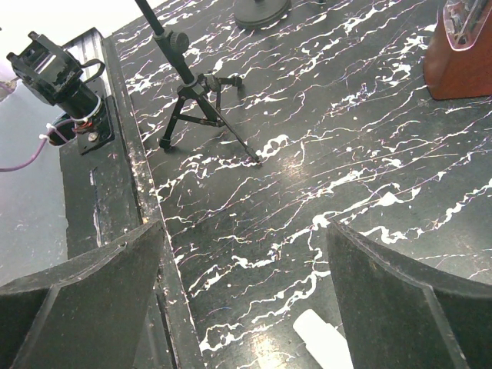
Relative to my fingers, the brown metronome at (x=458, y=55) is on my right.
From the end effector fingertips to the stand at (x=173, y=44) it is 257 millimeters.
